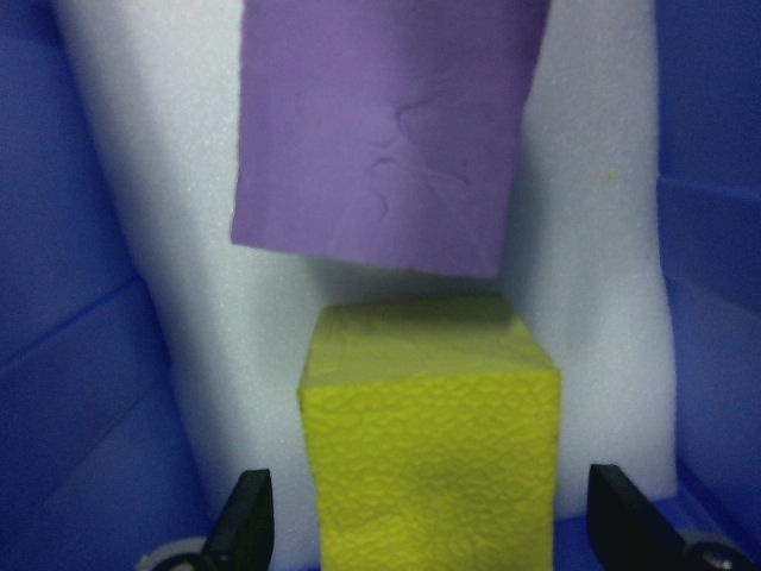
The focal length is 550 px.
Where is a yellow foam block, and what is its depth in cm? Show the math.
Pixel: (431, 452)
Edges: (304, 433), (558, 433)
Span in pixels = 558 - 304 = 254 px
Real span ≈ 6.4 cm
Depth = focal length * real span / span in pixels = 550 * 6.4 / 254 = 13.9 cm
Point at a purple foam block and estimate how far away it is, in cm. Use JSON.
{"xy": [387, 132], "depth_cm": 11.6}
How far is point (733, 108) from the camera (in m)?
0.137
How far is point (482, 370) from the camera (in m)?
0.136
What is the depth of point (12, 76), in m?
0.147
